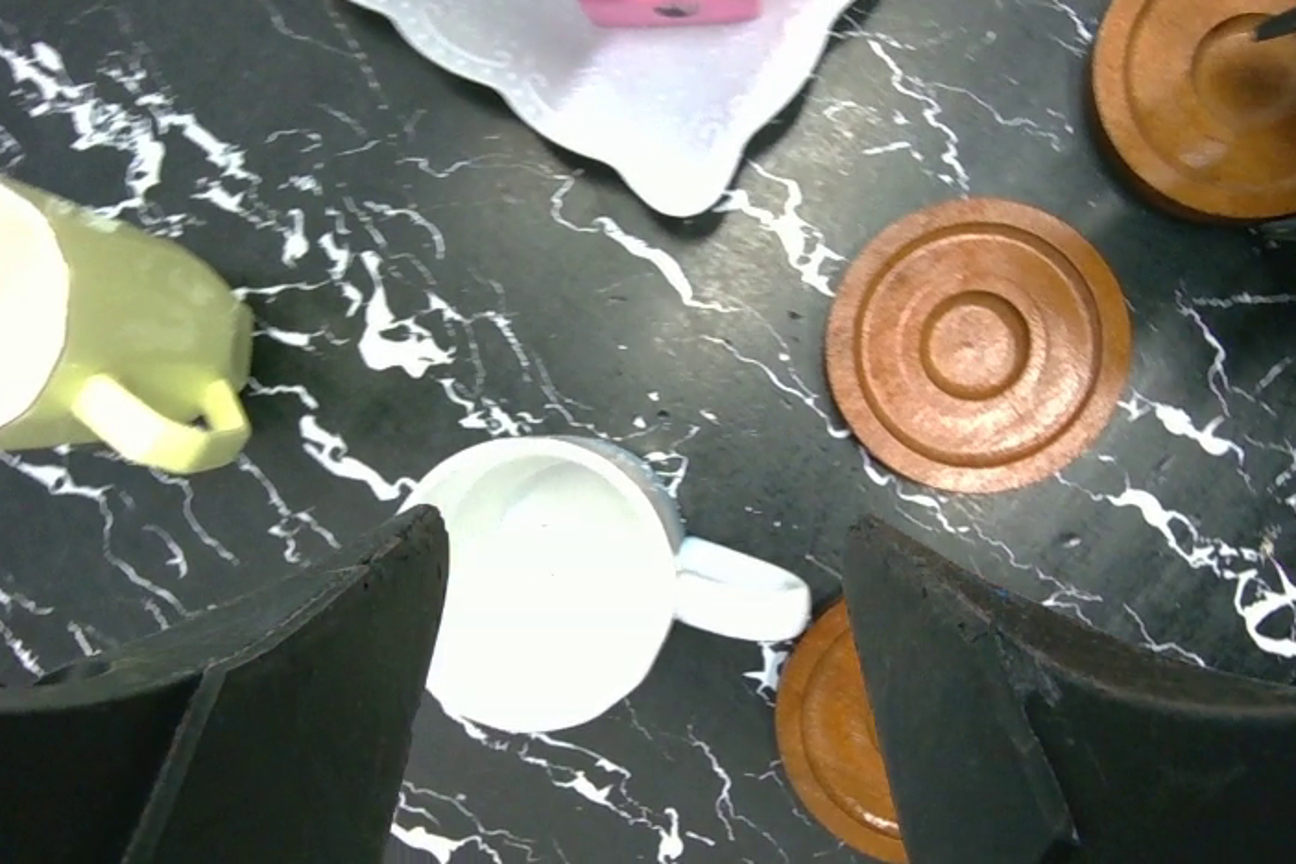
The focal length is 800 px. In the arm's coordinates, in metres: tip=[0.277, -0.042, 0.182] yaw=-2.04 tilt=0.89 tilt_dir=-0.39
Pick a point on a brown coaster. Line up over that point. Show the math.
Brown coaster: pixel (981, 320)
Spot straight below the gripper: (687, 475)
Gap right in the image ~ 0.111 m
Gap up in the image ~ 0.058 m
Image right, in the arm's axes = (cos(yaw), sin(yaw)) = (cos(-2.04), sin(-2.04)) = (-0.452, -0.892)
Image up, in the arm's axes = (-sin(yaw), cos(yaw)) = (0.892, -0.452)
Move = gap right * image right + gap up * image up = 0.111 * (-0.452, -0.892) + 0.058 * (0.892, -0.452) = (0.002, -0.125) m
Target = tip + move = (0.277, -0.042) + (0.002, -0.125) = (0.279, -0.167) m
Length of the move = sqrt(0.002**2 + (-0.125)**2) = 0.125 m
Already lined up (within 0.02 m)? 0.125 >= 0.02, so no
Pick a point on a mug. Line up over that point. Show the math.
Mug: pixel (67, 329)
Spot straight below the gripper: (687, 475)
Gap right in the image ~ -0.172 m
Gap up in the image ~ 0.046 m
Image right, in the arm's axes = (cos(yaw), sin(yaw)) = (cos(-2.04), sin(-2.04)) = (-0.452, -0.892)
Image up, in the arm's axes = (-sin(yaw), cos(yaw)) = (0.892, -0.452)
Move = gap right * image right + gap up * image up = -0.172 * (-0.452, -0.892) + 0.046 * (0.892, -0.452) = (0.119, 0.133) m
Target = tip + move = (0.277, -0.042) + (0.119, 0.133) = (0.396, 0.091) m
Length of the move = sqrt(0.119**2 + 0.133**2) = 0.178 m
Already lined up (within 0.02 m)? 0.178 >= 0.02, so no
